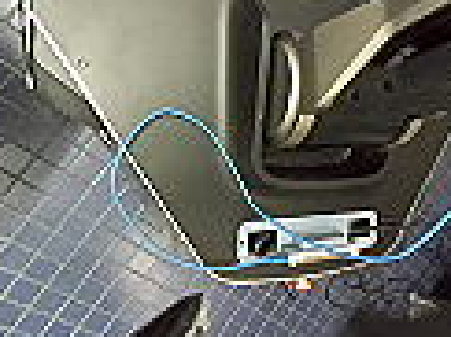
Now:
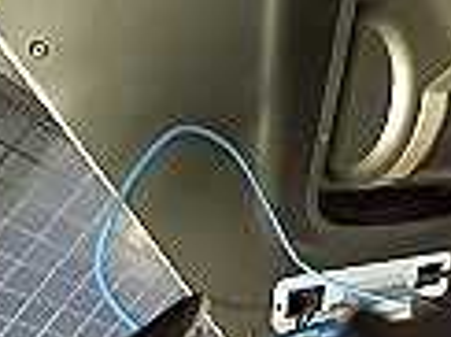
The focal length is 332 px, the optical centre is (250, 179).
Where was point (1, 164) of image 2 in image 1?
[28, 169]
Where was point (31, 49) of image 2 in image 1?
[79, 63]
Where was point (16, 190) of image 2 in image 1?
[38, 191]
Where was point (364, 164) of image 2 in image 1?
[284, 128]
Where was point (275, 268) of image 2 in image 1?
[237, 214]
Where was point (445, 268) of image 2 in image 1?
[372, 224]
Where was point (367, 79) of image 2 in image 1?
[281, 76]
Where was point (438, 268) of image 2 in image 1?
[367, 223]
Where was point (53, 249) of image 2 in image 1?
[66, 243]
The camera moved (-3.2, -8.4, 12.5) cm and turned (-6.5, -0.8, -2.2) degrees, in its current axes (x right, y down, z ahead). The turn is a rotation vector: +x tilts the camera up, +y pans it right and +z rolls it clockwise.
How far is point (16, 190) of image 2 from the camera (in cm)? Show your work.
Same point in image 1: (38, 191)
Lens distortion: small
With the camera's turn undone = (38, 191) rotated by (6.5, 0.8, 2.2) degrees = (44, 145)
Disparity in y = 145 - 190 = -45 px
Pixels from centre = 145 - 179 = -34 px
Depth = (focal length × move down - pixels from centre × move ahead) / disparity = (332 × (-8.4) - (-34) × 12.5) / (-45) = (-2788.8 - (-425)) / (-45) = -2363.8 / (-45) = 52.5 cm
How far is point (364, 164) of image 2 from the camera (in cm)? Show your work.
Same point in image 1: (284, 128)
Lens distortion: small
With the camera's turn undone = (284, 128) rotated by (6.5, 0.8, 2.2) degrees = (292, 90)
Disparity in y = 90 - 164 = -74 px
Pixels from centre = 90 - 179 = -89 px
Depth = (focal length × move down - pixels from centre × move ahead) / disparity = (332 × (-8.4) - (-89) × 12.5) / (-74) = (-2788.8 - (-1112.5)) / (-74) = -1676.3 / (-74) = 22.7 cm
